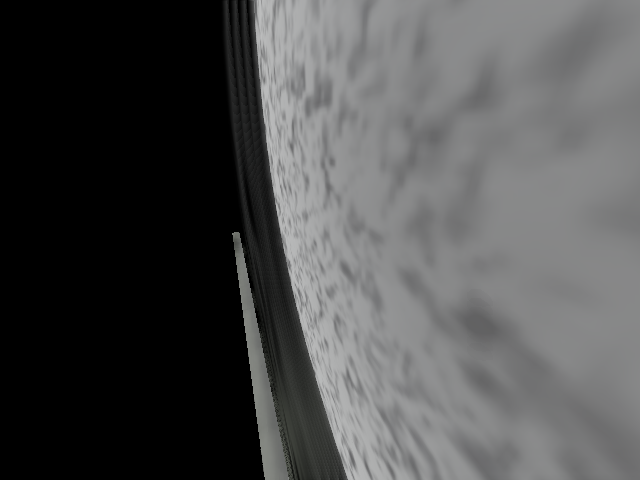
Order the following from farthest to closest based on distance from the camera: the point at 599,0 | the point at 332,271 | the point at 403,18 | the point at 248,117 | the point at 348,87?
the point at 332,271 → the point at 348,87 → the point at 403,18 → the point at 599,0 → the point at 248,117

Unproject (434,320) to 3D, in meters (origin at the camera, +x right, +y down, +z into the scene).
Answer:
(0.072, 0.050, 0.142)

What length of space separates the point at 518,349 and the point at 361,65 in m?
0.19

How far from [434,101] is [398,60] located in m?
0.04

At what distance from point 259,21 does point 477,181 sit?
19.95 inches

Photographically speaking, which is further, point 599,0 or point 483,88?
point 483,88

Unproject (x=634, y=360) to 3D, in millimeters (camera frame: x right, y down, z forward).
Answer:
(95, 36, 68)

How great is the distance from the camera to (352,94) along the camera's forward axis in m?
0.18

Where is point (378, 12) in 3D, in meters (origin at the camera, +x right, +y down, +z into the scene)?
(0.036, -0.138, 0.138)

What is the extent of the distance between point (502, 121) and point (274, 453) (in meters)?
1.45

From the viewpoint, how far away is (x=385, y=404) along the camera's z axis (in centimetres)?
22.6

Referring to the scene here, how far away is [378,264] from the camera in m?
0.19

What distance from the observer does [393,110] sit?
142mm

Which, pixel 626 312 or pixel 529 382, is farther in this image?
pixel 529 382

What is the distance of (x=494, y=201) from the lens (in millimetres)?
97

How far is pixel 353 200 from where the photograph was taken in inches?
8.25

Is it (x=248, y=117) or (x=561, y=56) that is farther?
(x=561, y=56)

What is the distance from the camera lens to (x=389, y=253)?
0.17m

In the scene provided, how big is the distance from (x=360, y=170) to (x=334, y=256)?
0.395 feet

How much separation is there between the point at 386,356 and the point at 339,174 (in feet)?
0.58

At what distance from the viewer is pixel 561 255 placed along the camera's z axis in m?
0.08

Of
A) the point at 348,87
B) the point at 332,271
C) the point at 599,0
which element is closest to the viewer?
the point at 599,0

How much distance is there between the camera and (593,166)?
69mm
